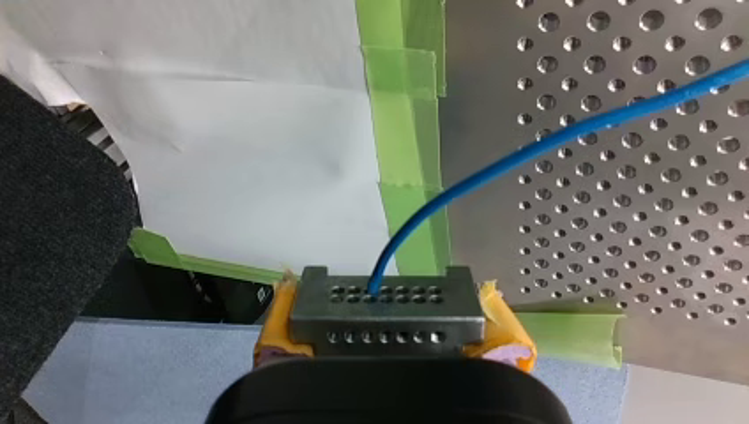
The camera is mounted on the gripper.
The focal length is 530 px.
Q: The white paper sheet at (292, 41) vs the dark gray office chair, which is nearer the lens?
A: the white paper sheet
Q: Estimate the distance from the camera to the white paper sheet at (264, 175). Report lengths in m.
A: 0.386 m
